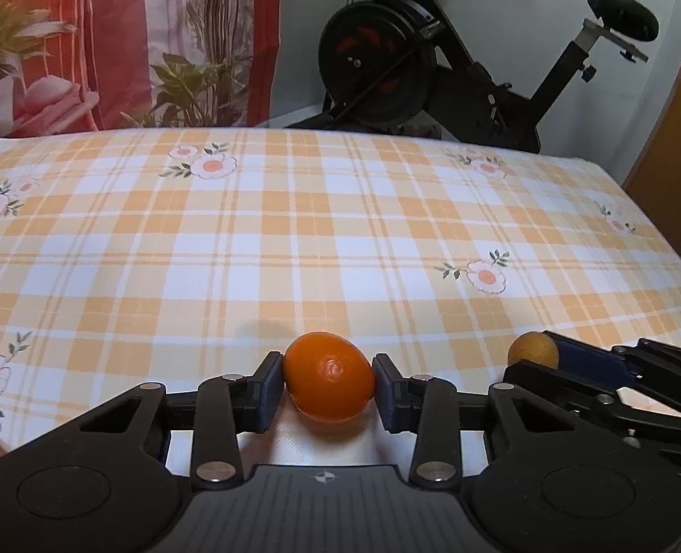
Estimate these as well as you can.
> Is the surface at x=325, y=106 nearer to the camera than the surface at x=115, y=473, or the other way round? Tell me briefly.
The surface at x=115, y=473, it seems.
> Along the viewing direction, how far away is the surface at x=354, y=119? Answer in cm. Tell me briefly.
131.7 cm or so.
> How far away from the viewer does the surface at x=65, y=367 sit? Answer in cm. Answer in a sentence.
It's about 15.2 cm away.
